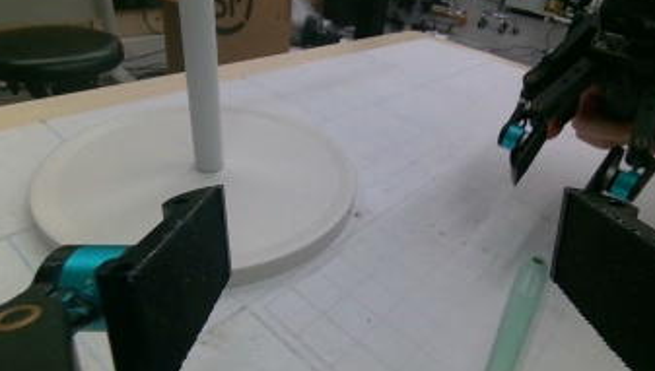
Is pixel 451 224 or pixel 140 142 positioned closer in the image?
pixel 451 224

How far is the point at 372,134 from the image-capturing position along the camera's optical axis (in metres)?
0.396

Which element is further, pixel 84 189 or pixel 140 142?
pixel 140 142

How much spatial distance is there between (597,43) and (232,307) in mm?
269

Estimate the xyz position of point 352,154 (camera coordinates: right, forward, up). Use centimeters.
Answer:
(2.2, 36.0, 2.7)

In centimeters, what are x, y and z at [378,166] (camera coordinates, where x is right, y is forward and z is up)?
(4.2, 34.9, 1.6)

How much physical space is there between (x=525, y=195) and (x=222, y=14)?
5.364 ft

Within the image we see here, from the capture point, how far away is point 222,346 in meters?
0.196

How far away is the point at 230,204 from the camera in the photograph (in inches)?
10.52

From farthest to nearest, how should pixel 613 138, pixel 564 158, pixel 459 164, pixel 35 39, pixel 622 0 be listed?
1. pixel 35 39
2. pixel 564 158
3. pixel 459 164
4. pixel 613 138
5. pixel 622 0

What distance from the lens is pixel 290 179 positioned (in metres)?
0.298

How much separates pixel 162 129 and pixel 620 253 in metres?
0.323

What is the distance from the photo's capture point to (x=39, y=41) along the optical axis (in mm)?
1056

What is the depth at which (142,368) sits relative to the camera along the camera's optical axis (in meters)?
0.069

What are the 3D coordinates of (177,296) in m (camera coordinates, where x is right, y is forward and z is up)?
(-0.027, 0.079, -0.020)

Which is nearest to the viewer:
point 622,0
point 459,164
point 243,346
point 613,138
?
point 243,346

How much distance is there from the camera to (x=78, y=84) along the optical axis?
3.396 feet

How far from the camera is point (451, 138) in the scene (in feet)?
1.339

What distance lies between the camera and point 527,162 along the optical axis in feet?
0.843

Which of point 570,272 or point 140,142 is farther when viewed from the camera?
point 140,142

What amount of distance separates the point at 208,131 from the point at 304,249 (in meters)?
0.101

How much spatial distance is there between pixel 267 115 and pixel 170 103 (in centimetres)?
9.8

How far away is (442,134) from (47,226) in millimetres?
328
